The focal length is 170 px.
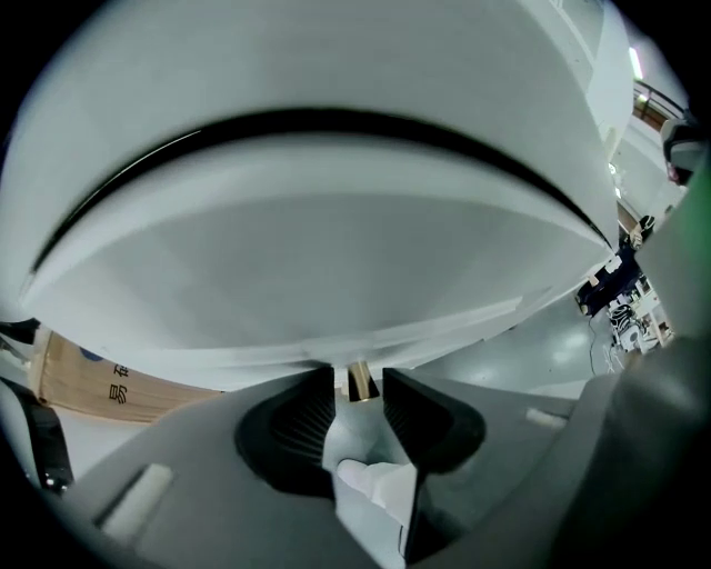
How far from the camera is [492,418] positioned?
0.116 feet

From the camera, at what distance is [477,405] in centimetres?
4.4

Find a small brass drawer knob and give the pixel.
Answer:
(359,385)
